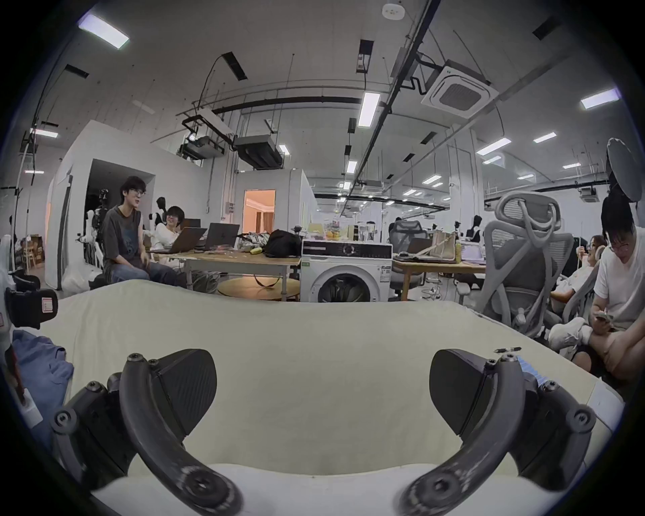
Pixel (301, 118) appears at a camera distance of 5.57 metres.
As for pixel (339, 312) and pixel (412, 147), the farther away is pixel (412, 147).
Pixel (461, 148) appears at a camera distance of 4.67 metres.
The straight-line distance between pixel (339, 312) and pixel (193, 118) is 5.28 metres.
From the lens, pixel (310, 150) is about 7.66 metres away.
